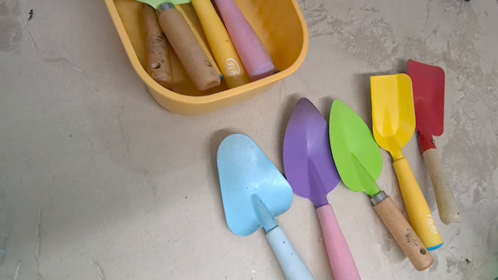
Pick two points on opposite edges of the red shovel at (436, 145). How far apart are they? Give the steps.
Real size ≈ 20.0 cm
Edges: (424, 64), (449, 223)
Apparent size = √((449 - 424)² + (223 - 64)²) = 161 px
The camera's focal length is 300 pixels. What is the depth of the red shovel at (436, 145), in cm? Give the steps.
Distance from the camera = focal length · real size / apparent size = 300 · 20.0 / 161 = 37.3 cm
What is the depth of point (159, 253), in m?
0.27
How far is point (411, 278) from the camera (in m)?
0.35
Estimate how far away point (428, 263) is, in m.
0.32
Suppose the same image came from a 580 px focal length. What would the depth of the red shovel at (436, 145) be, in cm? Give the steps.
Distance from the camera = focal length · real size / apparent size = 580 · 20.0 / 161 = 72.0 cm
